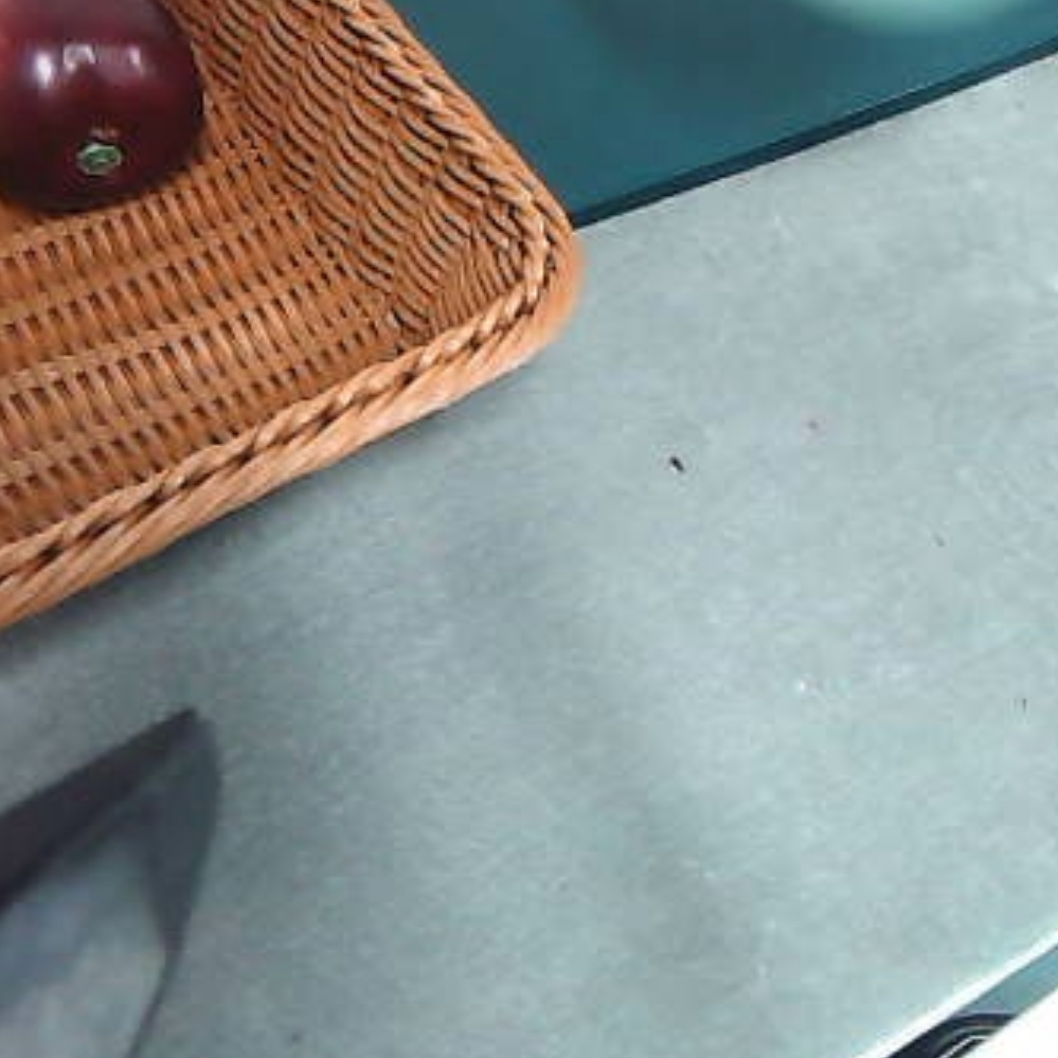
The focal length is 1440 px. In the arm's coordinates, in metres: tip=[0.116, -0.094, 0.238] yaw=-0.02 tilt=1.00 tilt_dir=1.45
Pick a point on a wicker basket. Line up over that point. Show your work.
Wicker basket: pixel (220, 332)
Going straight down, the gripper lands: below the picture
Error right in the picture ≈ -0.105 m
Error up in the picture ≈ 0.194 m
Picture right, in the arm's axes = (cos(yaw), sin(yaw)) = (cos(-0.02), sin(-0.02)) = (1.000, -0.020)
Picture up, in the arm's axes = (-sin(yaw), cos(yaw)) = (0.020, 1.000)
Move = error right × picture right + error up × picture up = -0.105 × (1.000, -0.020) + 0.194 × (0.020, 1.000) = (-0.101, 0.196) m
New position = tip + move = (0.116, -0.094) + (-0.101, 0.196) = (0.015, 0.102) m
Distance to move = √((-0.101)² + 0.196²) = 0.220 m
Lined up already (within 0.02 m)? 0.220 ≥ 0.02, so no
